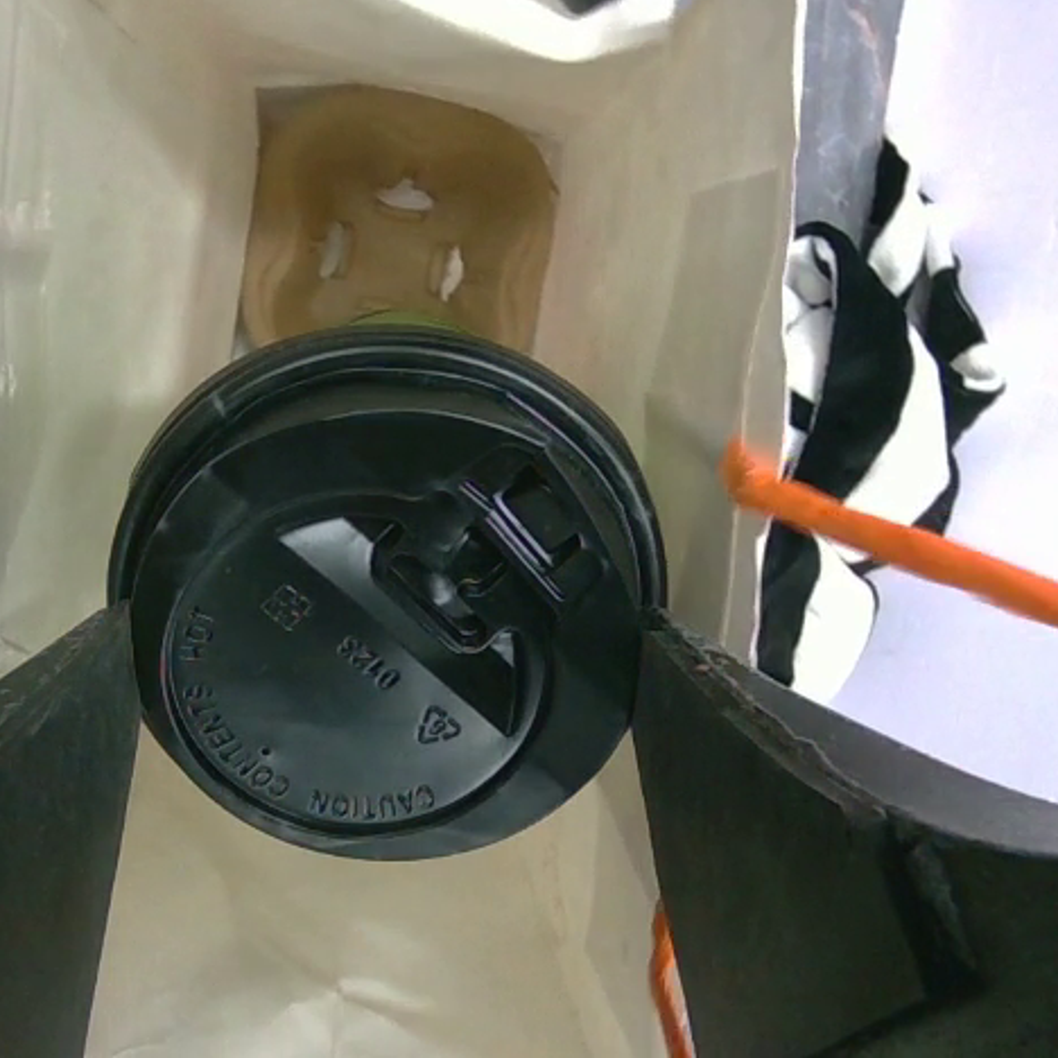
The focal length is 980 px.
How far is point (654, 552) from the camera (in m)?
0.147
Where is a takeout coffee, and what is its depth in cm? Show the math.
Location: (383, 595)
Endpoints: (323, 852), (438, 335)
Size in the image = sqrt((438 - 323)**2 + (852 - 335)**2) = 530 px
Real size ~ 8.4 cm
Distance = focal length * real size / size in the image = 980 * 8.4 / 530 = 15.5 cm
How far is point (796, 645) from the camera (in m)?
0.653
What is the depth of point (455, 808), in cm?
15.6
